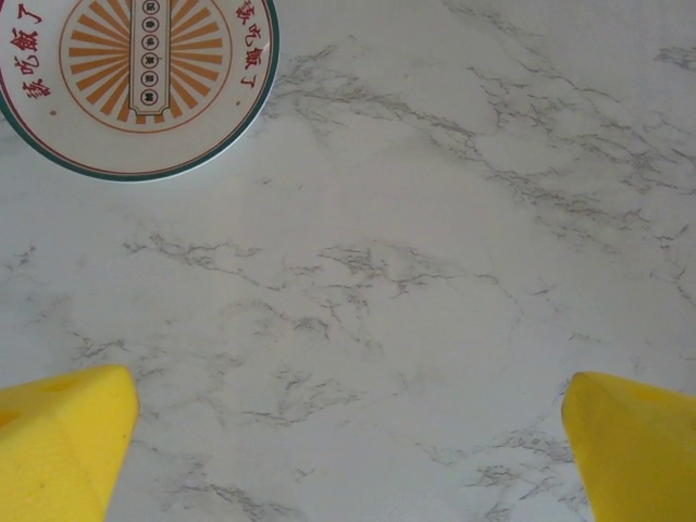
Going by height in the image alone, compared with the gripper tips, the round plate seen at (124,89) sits higher.
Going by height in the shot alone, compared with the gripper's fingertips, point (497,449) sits lower.
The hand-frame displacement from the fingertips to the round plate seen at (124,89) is 170 mm to the left, 28 mm up and 262 mm forward.
